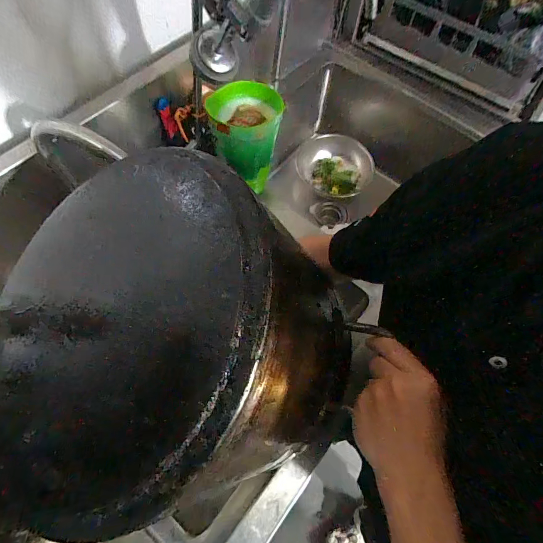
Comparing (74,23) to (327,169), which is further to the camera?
(327,169)

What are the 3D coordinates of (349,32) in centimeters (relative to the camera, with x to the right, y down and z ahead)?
(24.3, -74.6, 98.7)

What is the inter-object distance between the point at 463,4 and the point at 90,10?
957 mm

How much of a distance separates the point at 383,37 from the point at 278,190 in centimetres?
53.3

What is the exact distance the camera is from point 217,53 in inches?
16.99

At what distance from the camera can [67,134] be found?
36.1 centimetres

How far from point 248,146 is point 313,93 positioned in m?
0.514

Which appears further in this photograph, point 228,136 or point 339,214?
point 339,214

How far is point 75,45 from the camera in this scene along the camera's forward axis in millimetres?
549

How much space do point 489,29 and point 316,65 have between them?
443 mm

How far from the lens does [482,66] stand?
842mm

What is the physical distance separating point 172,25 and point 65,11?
0.848ft

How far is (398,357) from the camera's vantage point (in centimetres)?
29.0

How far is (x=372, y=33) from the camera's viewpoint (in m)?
0.937

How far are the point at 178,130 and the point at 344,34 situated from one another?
28.00 inches

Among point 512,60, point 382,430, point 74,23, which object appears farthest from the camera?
point 512,60

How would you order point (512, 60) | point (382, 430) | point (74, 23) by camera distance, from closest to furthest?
point (382, 430), point (74, 23), point (512, 60)

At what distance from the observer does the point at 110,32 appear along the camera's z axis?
0.573 m

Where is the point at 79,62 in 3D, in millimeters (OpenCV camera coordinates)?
(-344, -375, 567)

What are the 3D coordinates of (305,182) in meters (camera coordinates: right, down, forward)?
(0.114, -0.297, 1.055)

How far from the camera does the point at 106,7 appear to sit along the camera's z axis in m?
0.546

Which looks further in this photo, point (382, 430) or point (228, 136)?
point (228, 136)

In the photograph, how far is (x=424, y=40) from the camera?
0.859m
